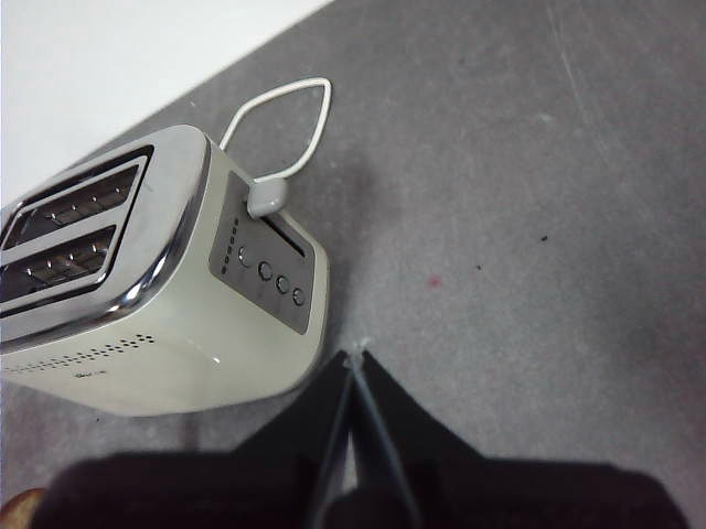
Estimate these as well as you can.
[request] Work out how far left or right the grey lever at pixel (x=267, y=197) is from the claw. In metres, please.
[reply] From here, 0.062 metres to the left.
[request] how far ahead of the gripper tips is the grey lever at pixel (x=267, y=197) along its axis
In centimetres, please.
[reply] Roughly 20.9 centimetres ahead of the tips.
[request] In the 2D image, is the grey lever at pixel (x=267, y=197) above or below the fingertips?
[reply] The grey lever at pixel (x=267, y=197) appears above the fingertips in the 2D image.
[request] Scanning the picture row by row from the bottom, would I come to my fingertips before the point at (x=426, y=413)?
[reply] No.
